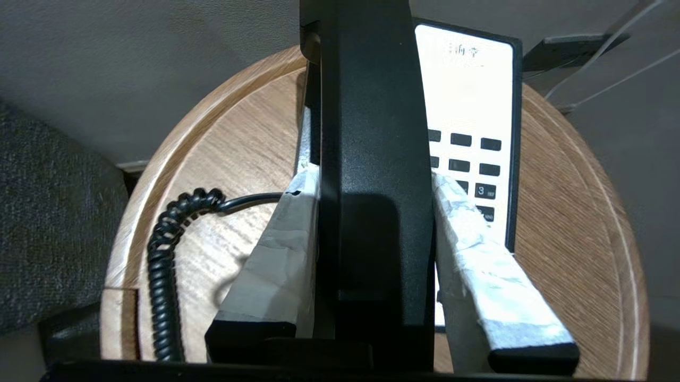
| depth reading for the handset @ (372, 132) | 0.098 metres |
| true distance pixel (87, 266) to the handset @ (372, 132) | 0.553 metres |
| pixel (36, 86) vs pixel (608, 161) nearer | Pixel (36, 86) |
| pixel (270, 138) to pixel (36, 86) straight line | 0.341 metres |
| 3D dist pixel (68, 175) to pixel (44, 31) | 0.231 metres |
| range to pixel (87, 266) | 0.490 metres |
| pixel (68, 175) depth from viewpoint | 0.485 metres |
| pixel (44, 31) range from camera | 0.325 metres |
